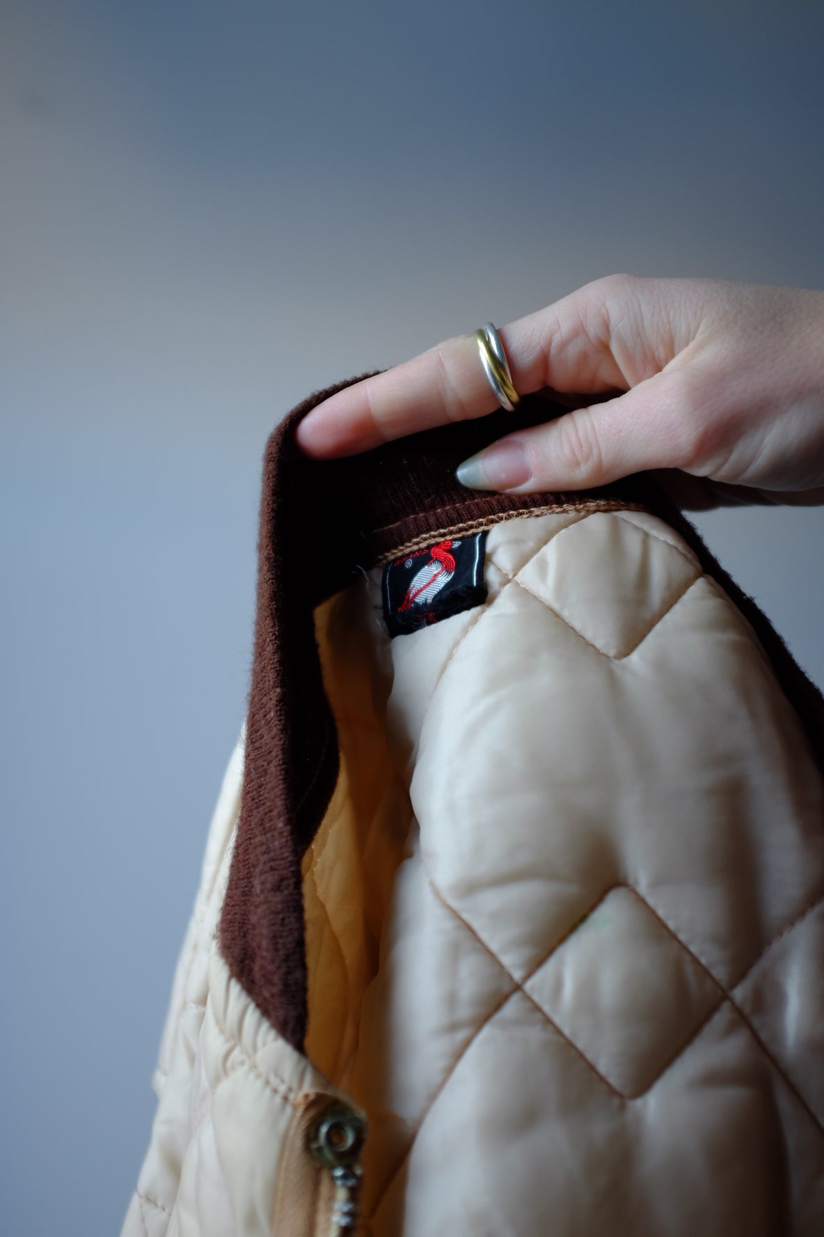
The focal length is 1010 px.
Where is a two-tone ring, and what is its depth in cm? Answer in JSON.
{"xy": [497, 366], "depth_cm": 23.1}
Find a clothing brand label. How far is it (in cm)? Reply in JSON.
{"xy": [433, 583], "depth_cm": 22.4}
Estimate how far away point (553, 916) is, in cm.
18.8
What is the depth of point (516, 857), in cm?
19.0
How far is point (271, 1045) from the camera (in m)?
0.180
